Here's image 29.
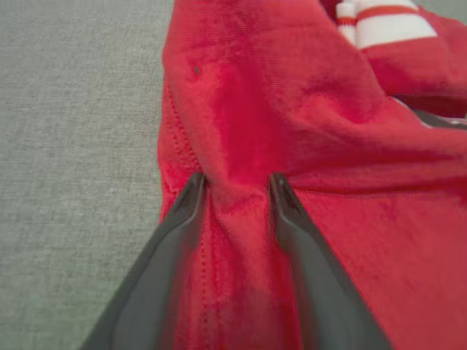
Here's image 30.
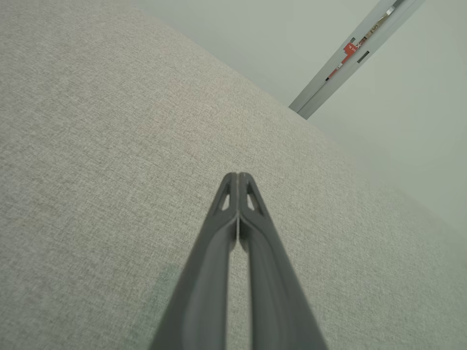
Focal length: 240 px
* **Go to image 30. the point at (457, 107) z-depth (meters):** 0.63
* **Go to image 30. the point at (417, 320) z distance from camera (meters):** 0.24
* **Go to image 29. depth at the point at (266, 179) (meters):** 0.10
